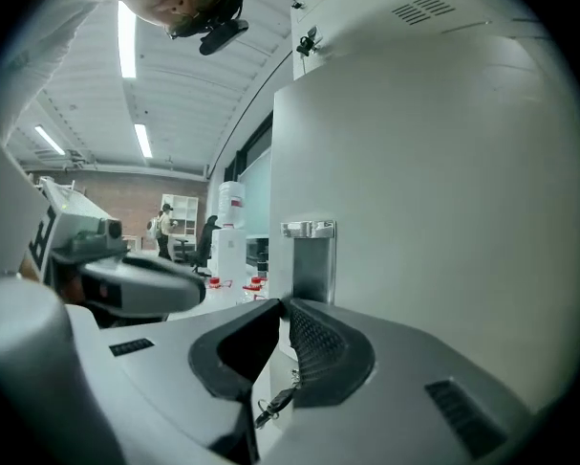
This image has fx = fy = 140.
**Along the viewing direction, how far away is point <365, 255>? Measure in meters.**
About 0.09 m

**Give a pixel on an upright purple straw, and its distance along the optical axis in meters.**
No upright purple straw in view

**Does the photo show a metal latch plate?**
Yes

